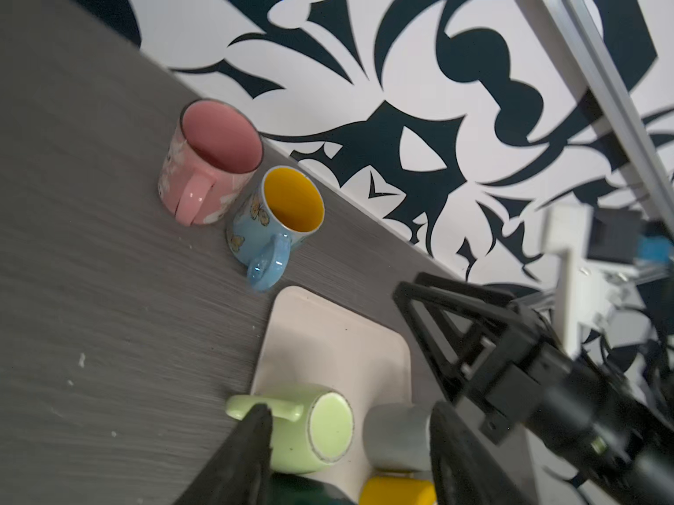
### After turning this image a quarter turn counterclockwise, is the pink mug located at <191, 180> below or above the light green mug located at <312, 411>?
below

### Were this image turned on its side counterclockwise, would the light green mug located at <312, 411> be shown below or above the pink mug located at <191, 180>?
above

